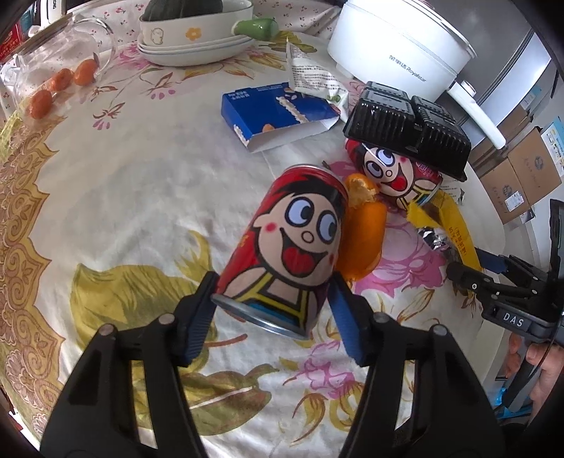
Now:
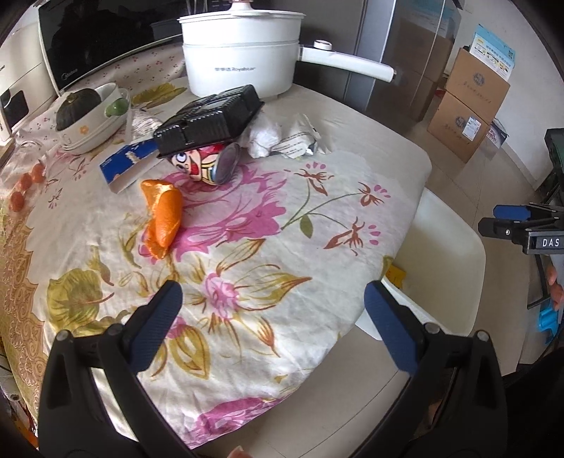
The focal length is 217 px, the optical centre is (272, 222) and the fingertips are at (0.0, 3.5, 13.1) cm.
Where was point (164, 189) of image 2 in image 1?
[371, 195]
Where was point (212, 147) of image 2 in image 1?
[431, 172]
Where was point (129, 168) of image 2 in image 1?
[290, 125]
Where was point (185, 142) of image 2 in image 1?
[406, 145]
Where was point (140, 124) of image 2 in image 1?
[309, 70]
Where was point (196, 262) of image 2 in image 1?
[378, 305]
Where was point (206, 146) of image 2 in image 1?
[426, 166]
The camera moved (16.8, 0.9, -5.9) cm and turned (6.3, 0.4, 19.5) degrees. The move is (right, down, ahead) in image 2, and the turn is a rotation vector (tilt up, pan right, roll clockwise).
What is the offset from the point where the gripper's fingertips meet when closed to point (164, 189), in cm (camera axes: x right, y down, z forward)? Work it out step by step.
In image 1: (371, 195)
Lens distortion: too large to triangulate
Depth ≈ 19.5 cm
Right of the camera ≈ -10.8 cm
Down from the camera ≈ -3.2 cm
Offset = (right, down, depth) − fingertips = (-10.8, -3.2, 19.5) − (0.0, 3.5, 13.1) = (-10.8, -6.7, 6.4) cm
If I closed now, would that point be between the fingertips? no
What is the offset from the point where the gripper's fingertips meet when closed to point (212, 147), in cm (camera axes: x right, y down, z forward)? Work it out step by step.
In image 1: (431, 172)
Lens distortion: too large to triangulate
Depth ≈ 20.2 cm
Right of the camera ≈ -6.0 cm
Down from the camera ≈ -7.4 cm
Offset = (right, down, depth) − fingertips = (-6.0, -7.4, 20.2) − (0.0, 3.5, 13.1) = (-6.0, -10.9, 7.1) cm
If I closed now, would that point be between the fingertips? no
